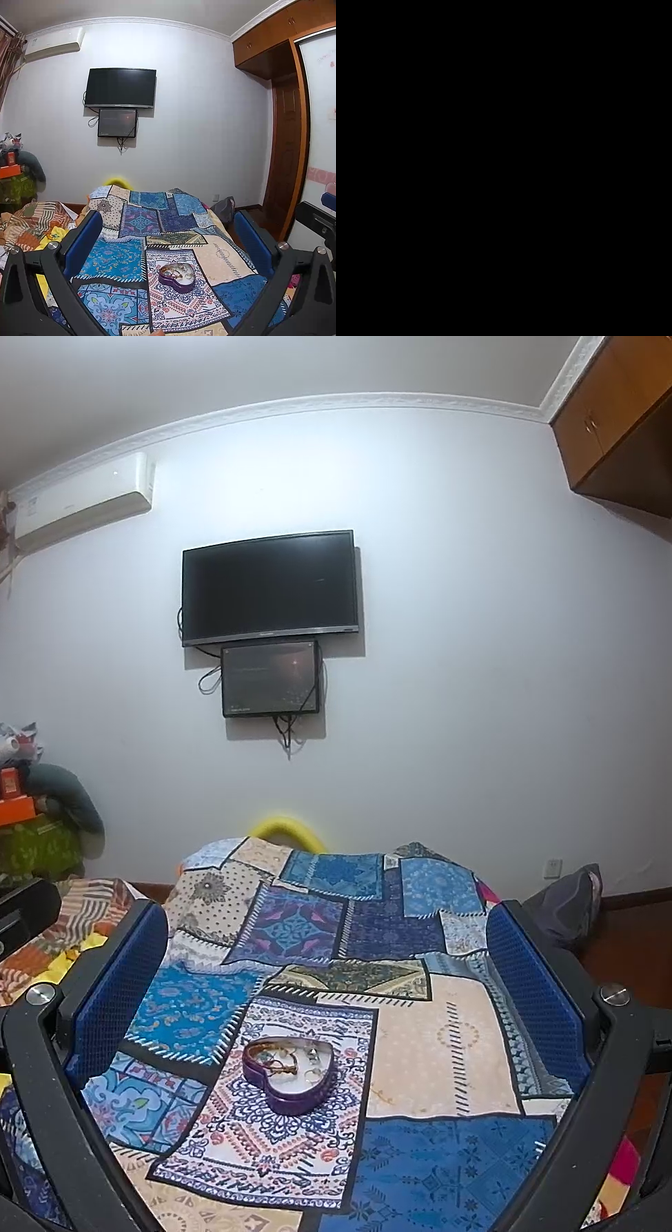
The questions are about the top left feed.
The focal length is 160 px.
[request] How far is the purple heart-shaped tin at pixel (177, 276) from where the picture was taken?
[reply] 34.7 cm
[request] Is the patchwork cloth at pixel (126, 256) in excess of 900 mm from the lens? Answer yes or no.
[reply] no
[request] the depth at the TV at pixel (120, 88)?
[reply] 140.8 cm
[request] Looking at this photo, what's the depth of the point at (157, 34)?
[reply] 141.5 cm
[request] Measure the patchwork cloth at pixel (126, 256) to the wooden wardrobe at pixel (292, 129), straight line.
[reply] 215.2 cm
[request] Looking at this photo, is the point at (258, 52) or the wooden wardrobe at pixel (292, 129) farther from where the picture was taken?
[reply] the wooden wardrobe at pixel (292, 129)
